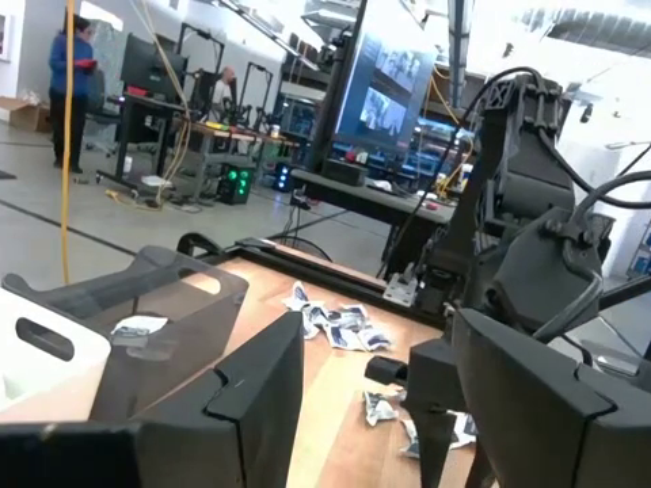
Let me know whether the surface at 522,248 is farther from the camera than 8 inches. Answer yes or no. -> yes
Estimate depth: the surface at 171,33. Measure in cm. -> 498.7 centimetres
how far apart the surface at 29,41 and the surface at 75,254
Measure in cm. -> 423.9 centimetres
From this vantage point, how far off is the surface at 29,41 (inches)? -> 215.6 inches
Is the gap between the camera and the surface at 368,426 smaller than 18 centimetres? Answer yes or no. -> no
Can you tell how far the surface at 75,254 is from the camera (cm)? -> 280.7 centimetres
